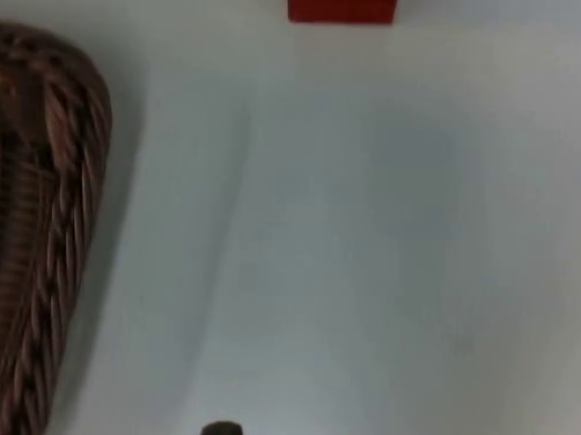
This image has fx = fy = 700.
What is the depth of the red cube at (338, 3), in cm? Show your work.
Actual span ≈ 4.7 cm
Edges: (287, 3), (396, 3)
Apparent span = 396 - 287 = 109 px
Depth = focal length × actual span / apparent span = 700 × 4.7 / 109 = 30.2 cm
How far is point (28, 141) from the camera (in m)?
0.302
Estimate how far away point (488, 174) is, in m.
0.314
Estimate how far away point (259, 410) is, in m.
0.306
